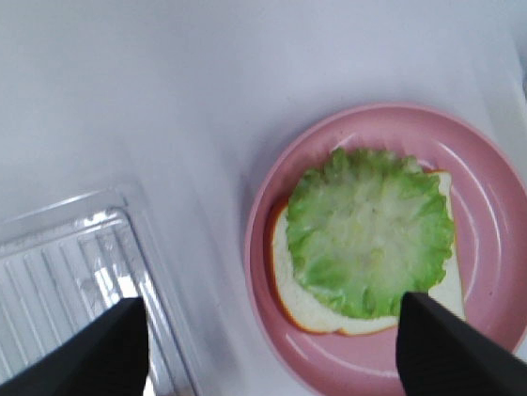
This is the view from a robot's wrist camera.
(1) Suppose two copies of the plate at x=351, y=371 slid sideways at the same speed in opposite directions. Which way, right or left, is the one that exits the photo first going?
Solution: right
(2) If you push the plate at x=351, y=371 toward the centre of the photo, on which side of it are you, left or right?
Solution: right
